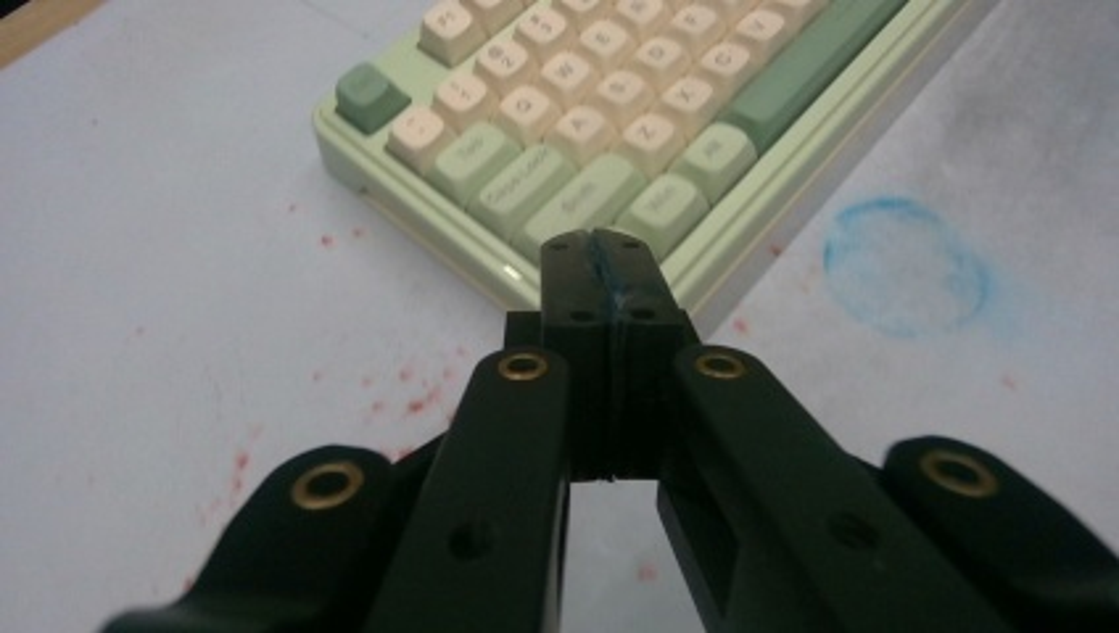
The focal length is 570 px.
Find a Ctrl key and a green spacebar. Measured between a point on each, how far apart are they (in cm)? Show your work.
Ctrl key: at (370, 98), depth ≈ 18.3 cm
Green spacebar: at (771, 101), depth ≈ 17.1 cm
Gap in the image plane ≈ 12.5 cm
Depth gap = 18.3 − 17.1 = 1.2 cm
Distance = √(gap in the image plane² + depth gap²) = √(12.5² + 1.2²) = 12.6 cm
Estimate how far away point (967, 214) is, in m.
0.177
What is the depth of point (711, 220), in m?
0.163
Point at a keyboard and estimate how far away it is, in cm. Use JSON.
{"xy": [658, 120], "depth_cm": 17.2}
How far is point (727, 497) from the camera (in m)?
0.064
